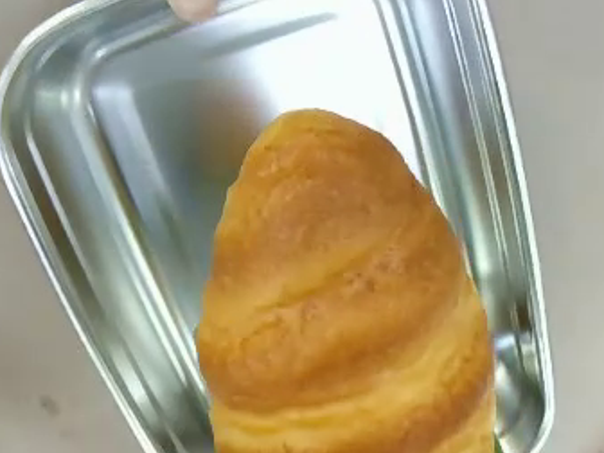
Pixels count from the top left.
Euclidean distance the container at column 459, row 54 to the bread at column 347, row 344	102 millimetres
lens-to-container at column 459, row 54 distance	168 millimetres
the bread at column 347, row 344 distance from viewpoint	97 millimetres
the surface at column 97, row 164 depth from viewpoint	200 millimetres
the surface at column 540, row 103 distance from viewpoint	223 millimetres
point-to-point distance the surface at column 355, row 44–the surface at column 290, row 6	25 millimetres
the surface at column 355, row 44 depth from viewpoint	203 millimetres
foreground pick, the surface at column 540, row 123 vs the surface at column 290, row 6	The surface at column 290, row 6
